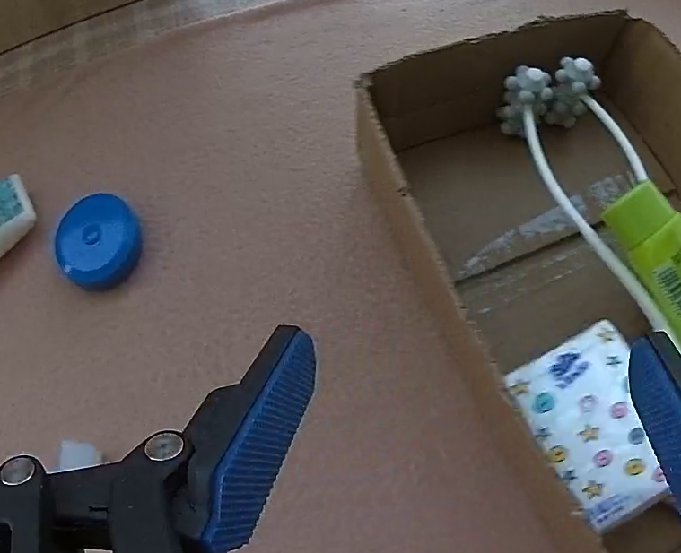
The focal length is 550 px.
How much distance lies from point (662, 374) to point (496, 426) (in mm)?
133

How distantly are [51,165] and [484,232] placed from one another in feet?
0.814

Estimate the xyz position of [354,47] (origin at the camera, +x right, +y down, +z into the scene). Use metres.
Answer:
(0.005, -0.137, 0.315)

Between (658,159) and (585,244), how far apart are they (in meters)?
0.075

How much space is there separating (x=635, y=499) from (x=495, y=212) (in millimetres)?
152

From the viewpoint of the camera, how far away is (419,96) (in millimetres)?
249

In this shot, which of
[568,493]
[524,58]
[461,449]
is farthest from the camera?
[524,58]

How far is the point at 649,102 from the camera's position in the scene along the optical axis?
0.846ft

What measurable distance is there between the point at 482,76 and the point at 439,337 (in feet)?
0.417

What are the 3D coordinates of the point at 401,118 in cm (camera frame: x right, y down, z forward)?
(2.8, -7.6, 25.7)

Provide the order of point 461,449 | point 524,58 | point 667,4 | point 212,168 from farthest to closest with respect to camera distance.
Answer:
1. point 667,4
2. point 212,168
3. point 524,58
4. point 461,449

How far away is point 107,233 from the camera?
259 mm

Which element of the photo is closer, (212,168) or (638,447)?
(638,447)

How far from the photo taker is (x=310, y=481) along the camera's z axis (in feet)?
0.739

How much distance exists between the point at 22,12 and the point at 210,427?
14.57 inches

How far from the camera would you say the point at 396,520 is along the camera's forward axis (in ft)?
0.713

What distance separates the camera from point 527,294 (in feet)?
0.810

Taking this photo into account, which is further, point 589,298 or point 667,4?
point 667,4

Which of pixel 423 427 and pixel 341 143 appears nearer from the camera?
pixel 423 427

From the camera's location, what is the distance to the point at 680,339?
193 millimetres

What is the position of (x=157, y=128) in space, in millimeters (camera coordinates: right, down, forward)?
(-108, -79, 298)

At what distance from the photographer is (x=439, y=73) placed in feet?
0.789

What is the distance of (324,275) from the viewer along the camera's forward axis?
0.855 feet
